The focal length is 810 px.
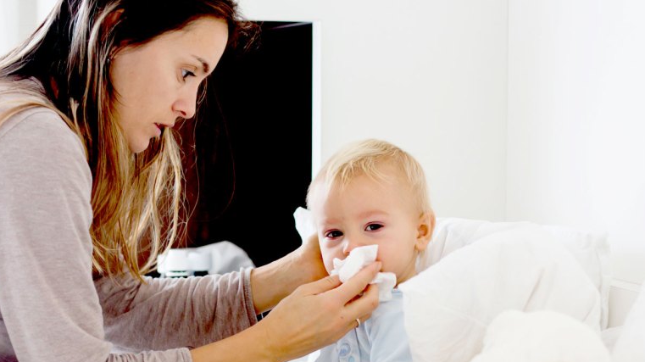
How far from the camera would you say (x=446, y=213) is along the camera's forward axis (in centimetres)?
240

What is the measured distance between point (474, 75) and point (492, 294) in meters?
1.51

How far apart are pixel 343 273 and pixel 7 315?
0.47 meters

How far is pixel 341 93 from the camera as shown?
2.36 meters

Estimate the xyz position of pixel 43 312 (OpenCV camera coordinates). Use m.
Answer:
(-0.33, 0.15, 0.92)

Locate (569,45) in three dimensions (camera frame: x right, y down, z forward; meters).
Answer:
(0.55, -0.30, 1.86)

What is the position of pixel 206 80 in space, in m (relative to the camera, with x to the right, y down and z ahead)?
(-0.31, -0.27, 2.16)

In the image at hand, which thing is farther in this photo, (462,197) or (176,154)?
(462,197)

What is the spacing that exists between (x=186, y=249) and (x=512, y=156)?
0.95 metres

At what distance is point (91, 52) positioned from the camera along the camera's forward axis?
106 centimetres

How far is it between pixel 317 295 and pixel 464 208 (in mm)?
1342

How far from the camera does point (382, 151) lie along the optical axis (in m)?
1.31

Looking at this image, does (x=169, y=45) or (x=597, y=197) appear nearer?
(x=169, y=45)

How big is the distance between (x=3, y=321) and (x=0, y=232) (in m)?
0.15

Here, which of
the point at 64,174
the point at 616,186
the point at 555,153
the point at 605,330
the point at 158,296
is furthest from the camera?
the point at 555,153

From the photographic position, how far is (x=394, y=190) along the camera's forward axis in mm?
1256

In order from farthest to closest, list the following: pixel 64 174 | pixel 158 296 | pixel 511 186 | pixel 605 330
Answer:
pixel 511 186
pixel 158 296
pixel 605 330
pixel 64 174

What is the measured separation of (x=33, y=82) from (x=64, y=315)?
0.33m

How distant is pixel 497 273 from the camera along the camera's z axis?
966 millimetres

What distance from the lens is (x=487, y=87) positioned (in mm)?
2387

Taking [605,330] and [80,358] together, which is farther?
[605,330]

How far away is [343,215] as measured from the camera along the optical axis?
4.12ft

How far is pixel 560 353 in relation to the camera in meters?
0.76
